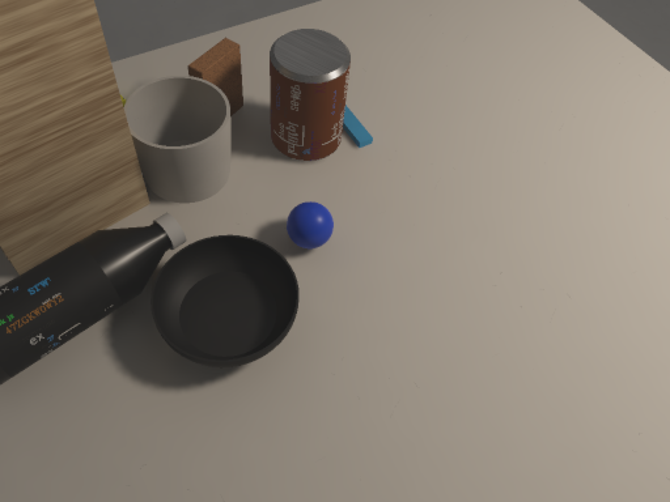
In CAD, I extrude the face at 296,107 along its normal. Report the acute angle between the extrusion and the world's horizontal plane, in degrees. 0
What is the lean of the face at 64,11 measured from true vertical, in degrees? 0
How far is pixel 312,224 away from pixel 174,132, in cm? 18.9
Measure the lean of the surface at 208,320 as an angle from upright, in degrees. 90
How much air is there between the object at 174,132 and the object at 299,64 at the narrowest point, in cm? 4.4
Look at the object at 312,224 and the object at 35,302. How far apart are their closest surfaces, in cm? 8.9
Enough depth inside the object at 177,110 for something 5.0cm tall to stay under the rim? Yes
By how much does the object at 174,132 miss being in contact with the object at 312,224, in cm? 7.9
